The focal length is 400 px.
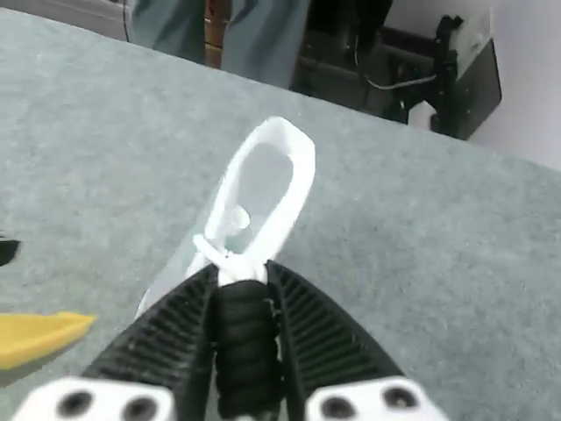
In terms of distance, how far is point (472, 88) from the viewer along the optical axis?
120.5cm

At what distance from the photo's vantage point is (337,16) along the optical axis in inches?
59.01

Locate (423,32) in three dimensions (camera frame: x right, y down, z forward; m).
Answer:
(0.566, -0.665, 1.534)

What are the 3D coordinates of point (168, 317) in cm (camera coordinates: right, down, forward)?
(-2.7, 2.8, 10.1)

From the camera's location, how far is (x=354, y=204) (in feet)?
1.41

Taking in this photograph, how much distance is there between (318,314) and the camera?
0.344ft

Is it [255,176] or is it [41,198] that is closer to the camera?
[255,176]

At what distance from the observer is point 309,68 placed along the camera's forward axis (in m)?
1.44

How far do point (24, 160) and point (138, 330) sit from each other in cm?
39.1

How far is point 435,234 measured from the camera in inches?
16.71

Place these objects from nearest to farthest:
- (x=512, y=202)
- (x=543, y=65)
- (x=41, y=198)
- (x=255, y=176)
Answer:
(x=255, y=176)
(x=41, y=198)
(x=512, y=202)
(x=543, y=65)

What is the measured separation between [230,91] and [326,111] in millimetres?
121

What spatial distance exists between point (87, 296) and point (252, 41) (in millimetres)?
716

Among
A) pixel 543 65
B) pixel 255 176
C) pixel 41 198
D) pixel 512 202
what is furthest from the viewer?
pixel 543 65

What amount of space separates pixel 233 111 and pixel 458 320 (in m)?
0.33

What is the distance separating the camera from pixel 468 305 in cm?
38.9

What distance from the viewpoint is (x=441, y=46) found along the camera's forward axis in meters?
1.44

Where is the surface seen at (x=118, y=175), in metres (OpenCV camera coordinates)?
(-0.163, -0.032, 0.412)

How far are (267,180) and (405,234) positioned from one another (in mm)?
288

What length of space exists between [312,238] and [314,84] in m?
1.10

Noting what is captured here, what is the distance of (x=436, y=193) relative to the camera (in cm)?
45.2

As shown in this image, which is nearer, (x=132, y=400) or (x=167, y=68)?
(x=132, y=400)
